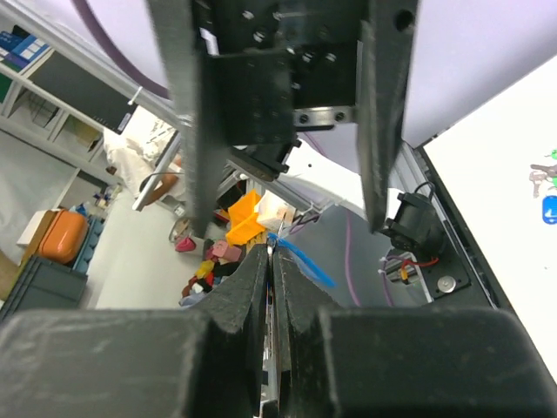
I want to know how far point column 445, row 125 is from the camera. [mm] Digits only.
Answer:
795
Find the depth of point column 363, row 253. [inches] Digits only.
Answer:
29.9
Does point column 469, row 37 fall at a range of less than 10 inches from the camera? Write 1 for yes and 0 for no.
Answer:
0
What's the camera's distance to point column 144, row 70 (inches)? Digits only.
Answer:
26.3
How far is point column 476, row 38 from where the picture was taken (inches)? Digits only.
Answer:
25.7
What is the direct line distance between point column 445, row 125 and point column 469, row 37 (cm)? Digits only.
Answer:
20.0
